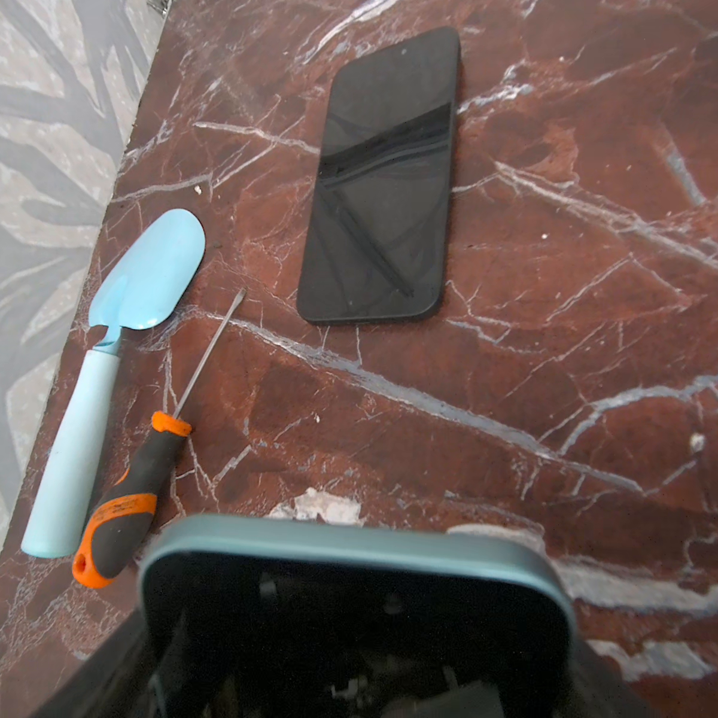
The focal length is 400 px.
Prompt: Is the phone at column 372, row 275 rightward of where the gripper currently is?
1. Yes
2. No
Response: 1

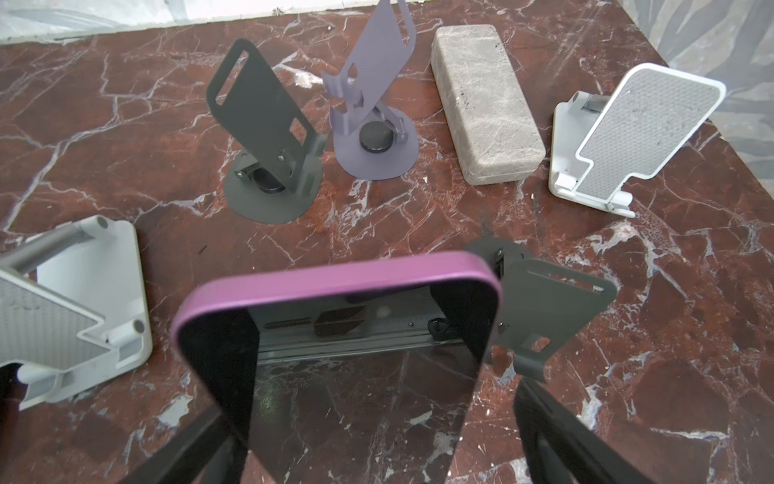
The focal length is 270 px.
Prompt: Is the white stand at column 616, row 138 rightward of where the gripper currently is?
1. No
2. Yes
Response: 2

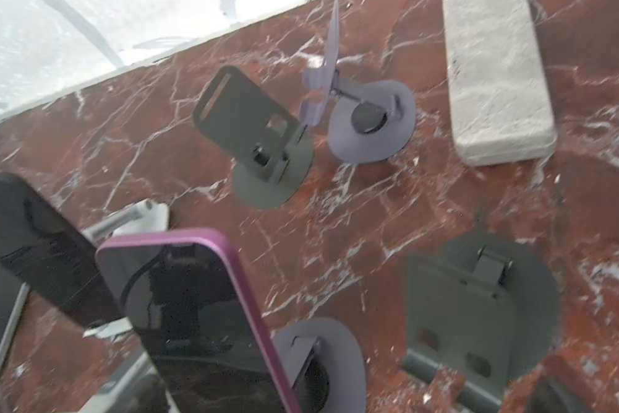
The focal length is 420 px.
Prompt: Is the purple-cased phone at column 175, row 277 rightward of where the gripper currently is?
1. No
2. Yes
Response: 1

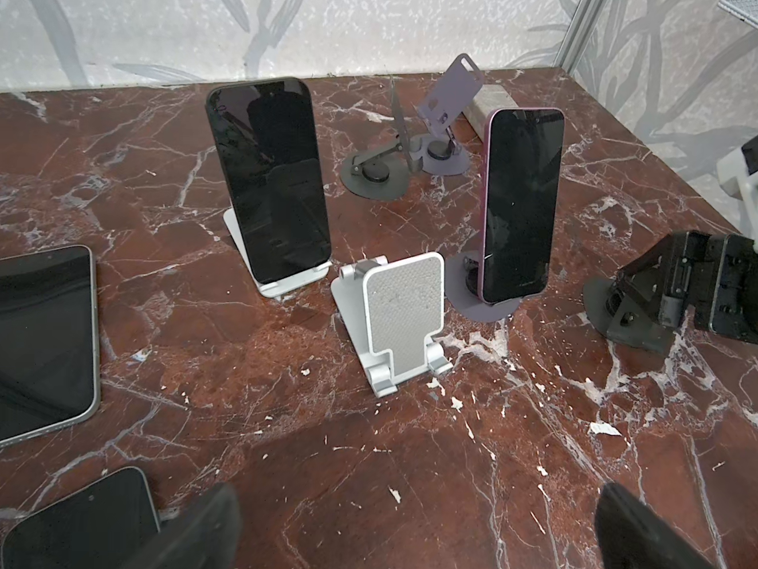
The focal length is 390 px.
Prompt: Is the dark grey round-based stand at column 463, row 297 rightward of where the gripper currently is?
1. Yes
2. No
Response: 1

